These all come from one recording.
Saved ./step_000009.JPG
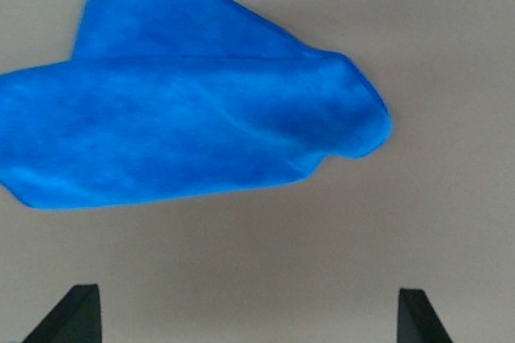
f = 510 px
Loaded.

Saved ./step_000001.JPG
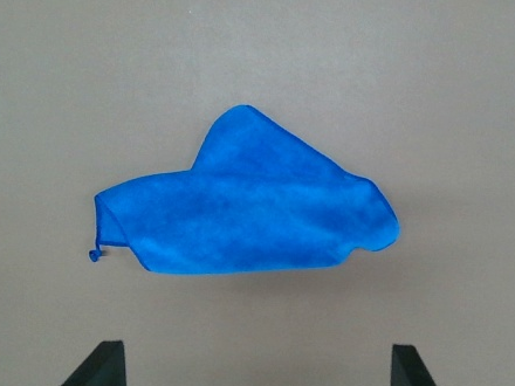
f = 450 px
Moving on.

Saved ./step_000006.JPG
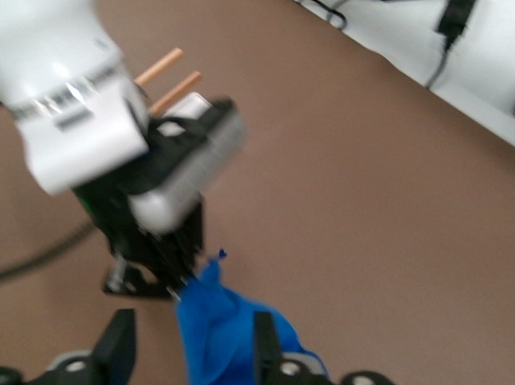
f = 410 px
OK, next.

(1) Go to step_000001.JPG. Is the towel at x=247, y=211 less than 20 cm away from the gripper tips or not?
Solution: No.
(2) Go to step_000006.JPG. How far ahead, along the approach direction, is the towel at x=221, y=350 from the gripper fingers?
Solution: 10.0 cm.
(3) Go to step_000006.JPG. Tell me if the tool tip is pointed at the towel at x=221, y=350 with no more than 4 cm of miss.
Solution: No.
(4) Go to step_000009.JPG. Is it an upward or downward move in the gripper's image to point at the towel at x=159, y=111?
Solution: Up.
